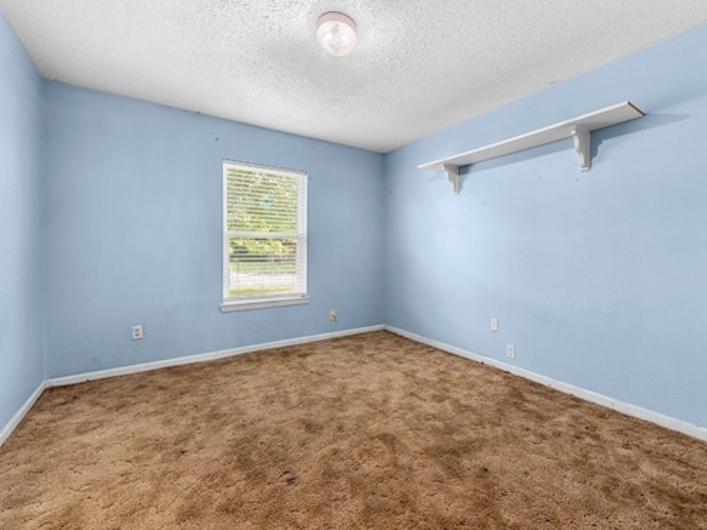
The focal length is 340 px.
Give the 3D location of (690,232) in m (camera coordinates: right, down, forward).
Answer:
(2.05, -0.20, 1.87)

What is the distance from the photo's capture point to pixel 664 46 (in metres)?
1.94

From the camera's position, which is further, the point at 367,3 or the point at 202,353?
the point at 202,353

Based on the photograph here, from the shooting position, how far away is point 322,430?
2131mm

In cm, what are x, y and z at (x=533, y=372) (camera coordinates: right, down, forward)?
(154, 90, 278)

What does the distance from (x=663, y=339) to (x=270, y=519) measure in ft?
8.03

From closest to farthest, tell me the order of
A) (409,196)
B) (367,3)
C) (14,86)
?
(367,3)
(14,86)
(409,196)

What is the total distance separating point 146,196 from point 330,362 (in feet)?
7.58

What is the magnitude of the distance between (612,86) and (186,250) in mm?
3841

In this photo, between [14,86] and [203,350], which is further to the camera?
[203,350]

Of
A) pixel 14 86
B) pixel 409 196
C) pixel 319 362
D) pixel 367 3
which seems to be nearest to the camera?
pixel 367 3

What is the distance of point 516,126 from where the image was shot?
285 centimetres

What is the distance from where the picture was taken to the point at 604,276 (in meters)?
2.28

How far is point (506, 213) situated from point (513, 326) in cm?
102

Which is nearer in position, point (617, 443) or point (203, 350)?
point (617, 443)

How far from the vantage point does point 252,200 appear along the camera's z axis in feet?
12.3

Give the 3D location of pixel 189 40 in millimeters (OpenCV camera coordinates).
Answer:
(-1045, -1451, 2195)

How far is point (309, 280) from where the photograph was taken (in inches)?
162

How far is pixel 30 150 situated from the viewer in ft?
8.51

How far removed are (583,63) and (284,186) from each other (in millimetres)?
3018

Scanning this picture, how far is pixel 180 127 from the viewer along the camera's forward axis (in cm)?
331

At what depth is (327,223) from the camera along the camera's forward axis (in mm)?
4195

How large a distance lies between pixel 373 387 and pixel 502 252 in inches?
65.5
